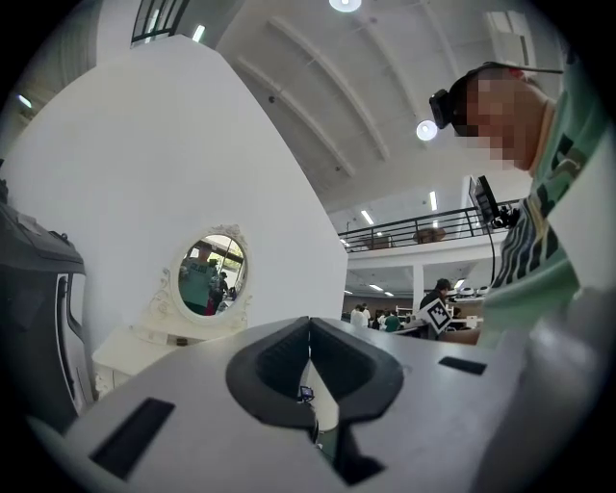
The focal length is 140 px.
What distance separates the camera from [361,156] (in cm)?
476.1

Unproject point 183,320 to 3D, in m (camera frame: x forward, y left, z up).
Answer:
(0.679, 0.763, -0.452)

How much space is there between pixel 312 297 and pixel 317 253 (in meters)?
0.503

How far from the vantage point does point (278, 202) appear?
1.378 m

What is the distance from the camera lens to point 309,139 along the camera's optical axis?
14.936 ft

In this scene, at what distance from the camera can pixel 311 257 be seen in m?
1.631

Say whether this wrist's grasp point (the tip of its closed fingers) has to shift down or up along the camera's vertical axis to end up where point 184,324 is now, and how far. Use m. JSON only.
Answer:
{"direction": "down", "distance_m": 0.423}

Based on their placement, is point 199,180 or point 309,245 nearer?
point 199,180

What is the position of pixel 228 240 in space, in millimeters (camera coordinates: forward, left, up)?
(1008, 587, 50)

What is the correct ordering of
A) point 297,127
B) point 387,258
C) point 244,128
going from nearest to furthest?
point 244,128 < point 387,258 < point 297,127

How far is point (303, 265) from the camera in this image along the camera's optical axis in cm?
152.5

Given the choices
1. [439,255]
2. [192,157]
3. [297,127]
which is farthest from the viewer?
[297,127]

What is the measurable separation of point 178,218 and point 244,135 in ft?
3.359

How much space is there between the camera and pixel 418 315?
0.282 m

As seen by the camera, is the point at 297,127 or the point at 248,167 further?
the point at 297,127

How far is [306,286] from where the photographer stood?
4.961ft

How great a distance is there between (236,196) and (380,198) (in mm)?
5045

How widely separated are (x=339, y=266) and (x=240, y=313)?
148.4 cm

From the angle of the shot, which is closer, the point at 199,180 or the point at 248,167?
the point at 199,180

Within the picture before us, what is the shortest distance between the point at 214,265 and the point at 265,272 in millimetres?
402

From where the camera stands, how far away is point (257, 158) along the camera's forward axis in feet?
4.076

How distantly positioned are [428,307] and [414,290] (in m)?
3.429

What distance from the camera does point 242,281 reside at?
41.02 inches

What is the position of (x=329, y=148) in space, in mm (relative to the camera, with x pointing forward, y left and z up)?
(4669, -809, 3567)

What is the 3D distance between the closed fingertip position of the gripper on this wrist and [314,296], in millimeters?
1561

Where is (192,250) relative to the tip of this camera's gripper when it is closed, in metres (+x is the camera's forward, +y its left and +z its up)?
(0.707, 0.761, 0.028)

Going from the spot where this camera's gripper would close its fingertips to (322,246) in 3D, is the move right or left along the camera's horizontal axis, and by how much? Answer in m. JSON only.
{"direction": "right", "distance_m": 0.189}
